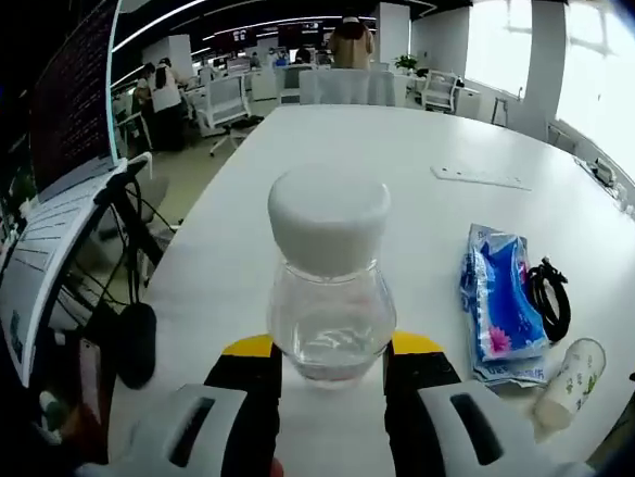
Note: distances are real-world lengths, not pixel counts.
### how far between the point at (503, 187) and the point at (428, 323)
Approx. 15.2 inches

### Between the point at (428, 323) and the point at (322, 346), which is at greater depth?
The point at (428, 323)

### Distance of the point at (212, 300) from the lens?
Approx. 9.0 inches

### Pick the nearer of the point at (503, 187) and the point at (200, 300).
The point at (200, 300)

